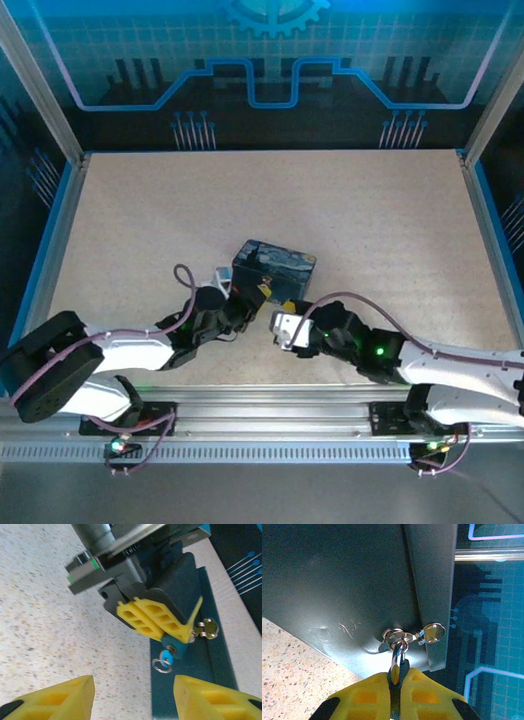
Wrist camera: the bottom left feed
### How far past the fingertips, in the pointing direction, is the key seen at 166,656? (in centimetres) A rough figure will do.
4 cm ahead.

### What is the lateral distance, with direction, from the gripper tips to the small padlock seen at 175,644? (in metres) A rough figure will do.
Roughly 0.03 m to the right for the small padlock seen at 175,644.

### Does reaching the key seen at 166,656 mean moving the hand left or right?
Pretty sure it's right.

